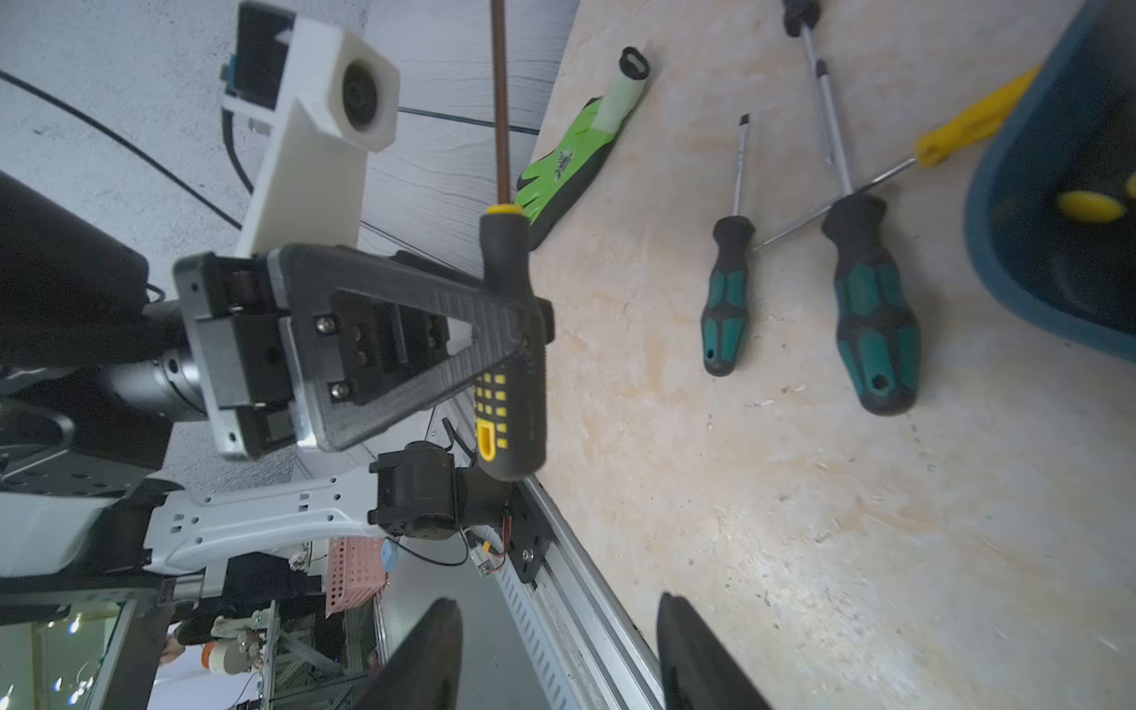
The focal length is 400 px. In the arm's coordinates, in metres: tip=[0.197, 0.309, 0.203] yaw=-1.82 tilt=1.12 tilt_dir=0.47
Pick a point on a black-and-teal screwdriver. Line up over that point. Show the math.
Black-and-teal screwdriver: at (723, 314)
Going straight down, the gripper lands at: (863, 550)
Offset right in the picture ≈ -0.044 m
Offset up in the picture ≈ 0.129 m
Picture right, in the arm's axes = (cos(yaw), sin(yaw)) = (cos(-1.82), sin(-1.82)) = (-0.247, -0.969)
Picture up, in the arm's axes = (-sin(yaw), cos(yaw)) = (0.969, -0.247)
Move = offset right · picture right + offset up · picture up = -0.044 · (-0.247, -0.969) + 0.129 · (0.969, -0.247) = (0.136, 0.011) m
New position = tip + move = (0.197, 0.309) + (0.136, 0.011) = (0.333, 0.320) m
Length of the move = √(0.136² + 0.011²) = 0.136 m
Already lined up (within 0.02 m)? 0.136 ≥ 0.02, so no
